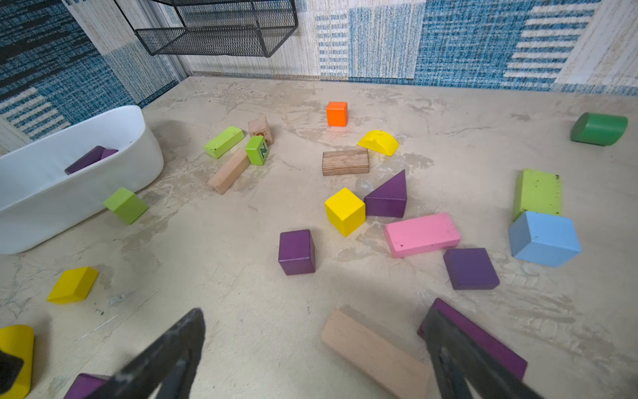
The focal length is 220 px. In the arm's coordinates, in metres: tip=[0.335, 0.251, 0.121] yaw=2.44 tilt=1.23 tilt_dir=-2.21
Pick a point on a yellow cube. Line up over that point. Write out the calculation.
Yellow cube: pixel (344, 206)
Going straight down, the gripper lands at: (339, 370)
Gap right in the image ≈ 0.016 m
Gap up in the image ≈ 0.121 m
Image right, in the arm's axes = (cos(yaw), sin(yaw)) = (cos(2.44), sin(2.44)) = (-0.764, 0.645)
Image up, in the arm's axes = (-sin(yaw), cos(yaw)) = (-0.645, -0.764)
Move = gap right × image right + gap up × image up = 0.016 × (-0.764, 0.645) + 0.121 × (-0.645, -0.764) = (-0.090, -0.082) m
Target = tip + move = (0.335, 0.251) + (-0.090, -0.082) = (0.245, 0.169) m
Distance to move = √((-0.090)² + (-0.082)²) = 0.122 m
Lined up before moving (within 0.02 m)? 0.122 ≥ 0.02, so no
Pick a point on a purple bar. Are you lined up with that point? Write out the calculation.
Purple bar: pixel (501, 353)
Going straight down, the gripper lands at: (339, 370)
Gap right in the image ≈ 0.110 m
Gap up in the image ≈ 0.004 m
Image right, in the arm's axes = (cos(yaw), sin(yaw)) = (cos(2.44), sin(2.44)) = (-0.764, 0.645)
Image up, in the arm's axes = (-sin(yaw), cos(yaw)) = (-0.645, -0.764)
Move = gap right × image right + gap up × image up = 0.110 × (-0.764, 0.645) + 0.004 × (-0.645, -0.764) = (-0.087, 0.068) m
Target = tip + move = (0.335, 0.251) + (-0.087, 0.068) = (0.248, 0.319) m
Distance to move = √((-0.087)² + 0.068²) = 0.110 m
Lined up (within 0.02 m)? 0.110 ≥ 0.02, so no
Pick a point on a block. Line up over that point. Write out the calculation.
Block: pixel (543, 238)
Going straight down, the gripper lands at: (339, 370)
Gap right in the image ≈ 0.169 m
Gap up in the image ≈ 0.072 m
Image right, in the arm's axes = (cos(yaw), sin(yaw)) = (cos(2.44), sin(2.44)) = (-0.764, 0.645)
Image up, in the arm's axes = (-sin(yaw), cos(yaw)) = (-0.645, -0.764)
Move = gap right × image right + gap up × image up = 0.169 × (-0.764, 0.645) + 0.072 × (-0.645, -0.764) = (-0.176, 0.054) m
Target = tip + move = (0.335, 0.251) + (-0.176, 0.054) = (0.159, 0.305) m
Distance to move = √((-0.176)² + 0.054²) = 0.184 m
Lined up before moving (within 0.02 m)? 0.184 ≥ 0.02, so no
